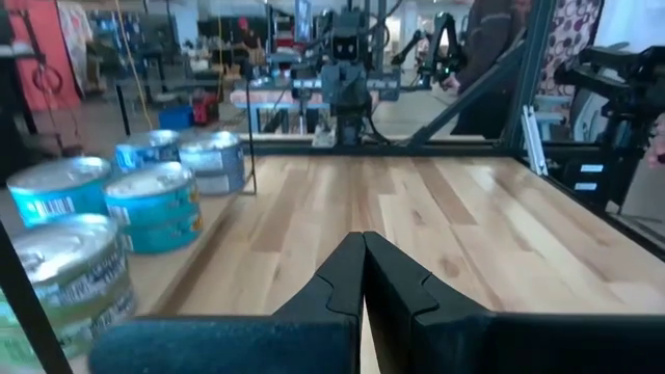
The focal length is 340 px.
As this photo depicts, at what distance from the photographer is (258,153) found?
29.86 inches

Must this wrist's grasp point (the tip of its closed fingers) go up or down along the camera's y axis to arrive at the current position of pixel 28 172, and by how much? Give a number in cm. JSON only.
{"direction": "up", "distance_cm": 3.7}

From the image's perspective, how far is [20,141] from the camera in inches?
116.81

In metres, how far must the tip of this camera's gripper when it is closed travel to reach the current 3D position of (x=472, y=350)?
0.07

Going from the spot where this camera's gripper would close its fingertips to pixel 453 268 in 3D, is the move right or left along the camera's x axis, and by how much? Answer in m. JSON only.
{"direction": "right", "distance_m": 0.123}

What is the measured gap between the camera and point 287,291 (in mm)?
346

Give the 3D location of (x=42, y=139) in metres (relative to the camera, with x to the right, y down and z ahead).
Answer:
(-3.096, -0.533, 3.520)

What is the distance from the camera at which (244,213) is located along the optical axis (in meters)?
0.50

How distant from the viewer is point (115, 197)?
0.991 feet

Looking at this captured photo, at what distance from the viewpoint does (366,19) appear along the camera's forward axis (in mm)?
591

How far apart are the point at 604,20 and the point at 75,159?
314.5 centimetres

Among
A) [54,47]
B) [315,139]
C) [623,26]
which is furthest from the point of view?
[54,47]

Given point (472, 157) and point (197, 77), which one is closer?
point (472, 157)

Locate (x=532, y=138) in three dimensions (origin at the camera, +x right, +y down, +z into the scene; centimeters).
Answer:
(40.6, -10.6, 68.6)

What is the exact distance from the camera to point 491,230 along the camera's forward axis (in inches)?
17.87

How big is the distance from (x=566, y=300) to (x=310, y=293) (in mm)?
363

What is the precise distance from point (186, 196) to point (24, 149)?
3.80 meters

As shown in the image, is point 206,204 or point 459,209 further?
point 459,209

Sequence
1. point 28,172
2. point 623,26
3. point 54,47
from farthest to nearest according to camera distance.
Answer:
point 54,47
point 623,26
point 28,172

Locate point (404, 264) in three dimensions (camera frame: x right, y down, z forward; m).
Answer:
(0.017, 0.018, 0.080)

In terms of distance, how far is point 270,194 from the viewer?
1.856 feet

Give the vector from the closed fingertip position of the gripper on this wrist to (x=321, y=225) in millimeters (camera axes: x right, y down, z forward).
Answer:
(-29, 31, 359)

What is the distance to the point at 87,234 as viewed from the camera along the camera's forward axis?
0.24 meters

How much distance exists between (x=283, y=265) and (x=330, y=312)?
0.34 metres

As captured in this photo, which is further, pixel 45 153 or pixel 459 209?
pixel 45 153

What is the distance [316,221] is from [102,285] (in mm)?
287

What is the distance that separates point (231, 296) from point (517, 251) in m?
0.34
